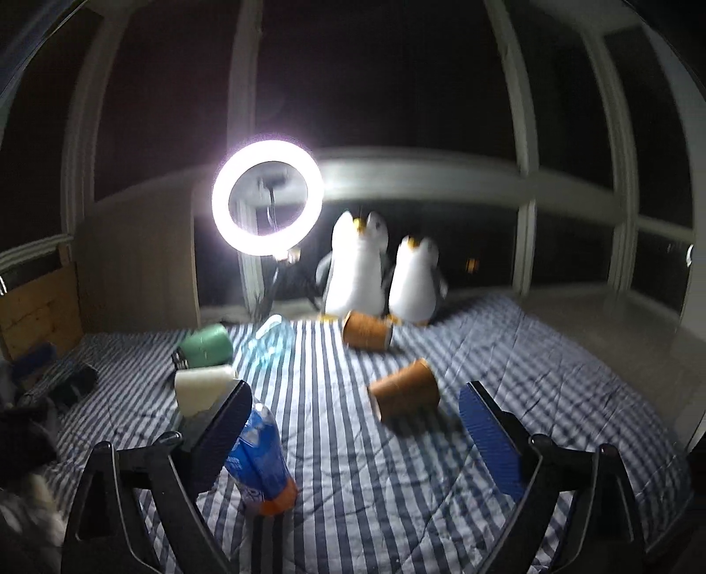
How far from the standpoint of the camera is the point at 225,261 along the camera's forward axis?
0.763 meters

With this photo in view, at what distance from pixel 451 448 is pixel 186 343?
0.493 meters

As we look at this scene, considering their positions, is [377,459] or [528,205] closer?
[377,459]

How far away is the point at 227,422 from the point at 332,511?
22.5cm

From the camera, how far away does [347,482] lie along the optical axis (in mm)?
265

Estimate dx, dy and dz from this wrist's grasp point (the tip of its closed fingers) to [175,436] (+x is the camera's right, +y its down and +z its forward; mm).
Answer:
(-58, 5, -63)

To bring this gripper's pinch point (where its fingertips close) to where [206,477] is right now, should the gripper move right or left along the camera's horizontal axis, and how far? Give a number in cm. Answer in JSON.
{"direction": "left", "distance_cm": 4.8}

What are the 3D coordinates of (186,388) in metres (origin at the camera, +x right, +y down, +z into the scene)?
(-0.247, 0.122, 0.334)

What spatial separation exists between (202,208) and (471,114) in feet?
2.914

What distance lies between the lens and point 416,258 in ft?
2.040

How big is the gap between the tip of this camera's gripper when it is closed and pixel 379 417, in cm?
25.7

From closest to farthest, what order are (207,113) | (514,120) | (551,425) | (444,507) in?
(444,507) < (551,425) < (207,113) < (514,120)

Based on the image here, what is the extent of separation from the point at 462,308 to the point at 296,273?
47.7cm

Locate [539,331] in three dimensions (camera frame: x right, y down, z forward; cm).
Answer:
(39.6, 5.6, 48.3)

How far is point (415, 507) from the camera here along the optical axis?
224 millimetres

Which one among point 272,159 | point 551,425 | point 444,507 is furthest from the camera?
point 272,159

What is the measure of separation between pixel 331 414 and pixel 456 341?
0.306 m

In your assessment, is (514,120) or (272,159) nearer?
(272,159)

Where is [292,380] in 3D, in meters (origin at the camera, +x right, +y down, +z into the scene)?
(-0.109, 0.133, 0.466)

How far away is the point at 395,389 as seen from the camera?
349mm

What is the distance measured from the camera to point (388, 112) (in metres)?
0.655

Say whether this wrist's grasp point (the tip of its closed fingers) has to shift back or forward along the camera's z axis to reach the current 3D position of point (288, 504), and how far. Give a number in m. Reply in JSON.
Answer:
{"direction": "forward", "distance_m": 0.101}

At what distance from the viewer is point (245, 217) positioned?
682mm

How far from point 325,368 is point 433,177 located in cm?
57.8

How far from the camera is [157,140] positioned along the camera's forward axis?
571 millimetres

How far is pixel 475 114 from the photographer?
2.193 ft

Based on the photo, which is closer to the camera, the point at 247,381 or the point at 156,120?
the point at 247,381
